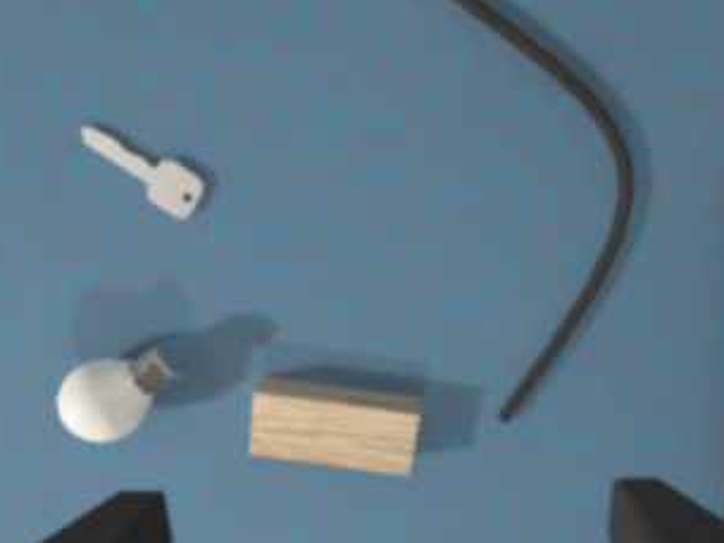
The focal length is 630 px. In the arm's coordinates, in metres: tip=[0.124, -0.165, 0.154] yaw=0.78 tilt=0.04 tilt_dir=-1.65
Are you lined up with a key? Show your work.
Key: pixel (158, 179)
Spot straight below the gripper: (408, 257)
Offset right in the image ≈ -0.101 m
Offset up in the image ≈ 0.035 m
Image right, in the arm's axes = (cos(yaw), sin(yaw)) = (cos(0.78), sin(0.78)) = (0.711, 0.703)
Image up, in the arm's axes = (-sin(yaw), cos(yaw)) = (-0.703, 0.711)
Move = offset right · image right + offset up · image up = -0.101 · (0.711, 0.703) + 0.035 · (-0.703, 0.711) = (-0.096, -0.046) m
Goal = tip + move = (0.124, -0.165) + (-0.096, -0.046) = (0.028, -0.211) m
Length of the move = √((-0.096)² + (-0.046)²) = 0.106 m
Lined up (within 0.02 m)? 0.106 ≥ 0.02, so no
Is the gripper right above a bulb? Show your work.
Bulb: pixel (115, 391)
Spot straight below the gripper: (408, 257)
Offset right in the image ≈ -0.123 m
Offset up in the image ≈ -0.047 m
Image right, in the arm's axes = (cos(yaw), sin(yaw)) = (cos(0.78), sin(0.78)) = (0.711, 0.703)
Image up, in the arm's axes = (-sin(yaw), cos(yaw)) = (-0.703, 0.711)
Move = offset right · image right + offset up · image up = -0.123 · (0.711, 0.703) + (-0.047) · (-0.703, 0.711) = (-0.054, -0.120) m
Goal = tip + move = (0.124, -0.165) + (-0.054, -0.120) = (0.070, -0.285) m
Length of the move = √((-0.054)² + (-0.120)²) = 0.132 m
Lined up (within 0.02 m)? 0.132 ≥ 0.02, so no
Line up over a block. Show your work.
Block: pixel (334, 425)
Spot straight below the gripper: (408, 257)
Offset right in the image ≈ -0.034 m
Offset up in the image ≈ -0.072 m
Image right, in the arm's axes = (cos(yaw), sin(yaw)) = (cos(0.78), sin(0.78)) = (0.711, 0.703)
Image up, in the arm's axes = (-sin(yaw), cos(yaw)) = (-0.703, 0.711)
Move = offset right · image right + offset up · image up = -0.034 · (0.711, 0.703) + (-0.072) · (-0.703, 0.711) = (0.026, -0.075) m
Goal = tip + move = (0.124, -0.165) + (0.026, -0.075) = (0.150, -0.240) m
Length of the move = √(0.026² + (-0.075)²) = 0.079 m
Lined up before the move (within 0.02 m)? 0.079 ≥ 0.02, so no
